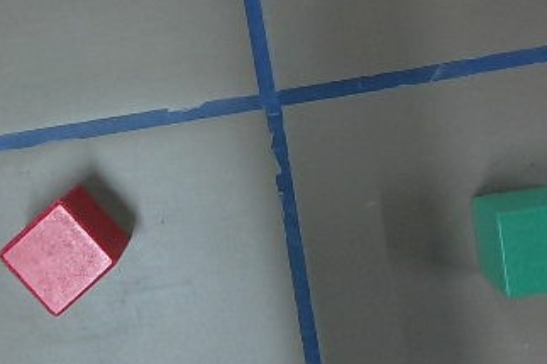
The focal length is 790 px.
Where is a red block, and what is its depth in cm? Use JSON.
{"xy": [71, 244], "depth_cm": 44.0}
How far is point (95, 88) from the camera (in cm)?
48.2
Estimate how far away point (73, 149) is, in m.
0.48
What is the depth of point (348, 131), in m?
0.48
